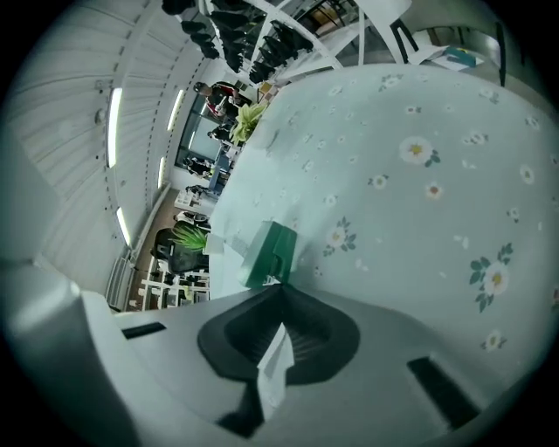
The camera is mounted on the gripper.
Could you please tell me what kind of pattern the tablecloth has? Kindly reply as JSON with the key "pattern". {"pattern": "floral"}
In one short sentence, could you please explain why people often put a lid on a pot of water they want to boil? A lid traps heat, so the water boils faster.
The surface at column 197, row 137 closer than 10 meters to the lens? yes
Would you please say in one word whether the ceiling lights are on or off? On
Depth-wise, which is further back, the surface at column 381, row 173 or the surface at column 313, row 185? the surface at column 313, row 185
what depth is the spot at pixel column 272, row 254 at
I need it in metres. 0.108 meters
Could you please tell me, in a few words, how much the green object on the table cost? Sorry, the photo can't show that.
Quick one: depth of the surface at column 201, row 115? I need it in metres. 4.125 meters
